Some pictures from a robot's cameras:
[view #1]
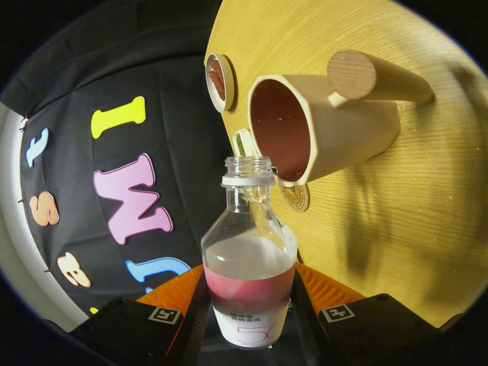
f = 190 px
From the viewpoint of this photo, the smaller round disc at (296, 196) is 35.8 cm away.
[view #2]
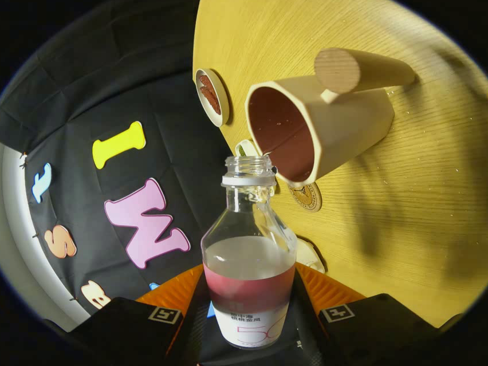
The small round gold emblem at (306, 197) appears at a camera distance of 36.3 cm.
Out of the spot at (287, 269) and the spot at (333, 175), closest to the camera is the spot at (287, 269).
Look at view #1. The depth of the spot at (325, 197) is 28.1 cm.
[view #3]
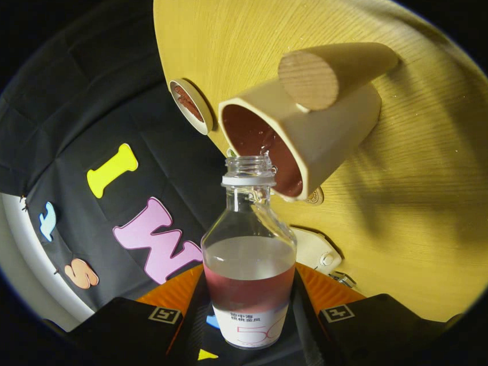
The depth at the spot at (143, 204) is 66.6 cm.
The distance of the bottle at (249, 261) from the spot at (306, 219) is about 39.4 cm.
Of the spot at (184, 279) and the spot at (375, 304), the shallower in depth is the spot at (375, 304).
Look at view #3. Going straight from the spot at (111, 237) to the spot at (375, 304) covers 88.1 cm.
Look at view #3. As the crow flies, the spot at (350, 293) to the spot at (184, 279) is 10.9 cm.
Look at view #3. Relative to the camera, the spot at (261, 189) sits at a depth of 10.6 cm.
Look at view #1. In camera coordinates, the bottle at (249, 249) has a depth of 9.6 cm.
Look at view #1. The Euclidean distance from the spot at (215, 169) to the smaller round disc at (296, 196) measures 41.4 cm.
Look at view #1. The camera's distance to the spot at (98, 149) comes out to 60.6 cm.
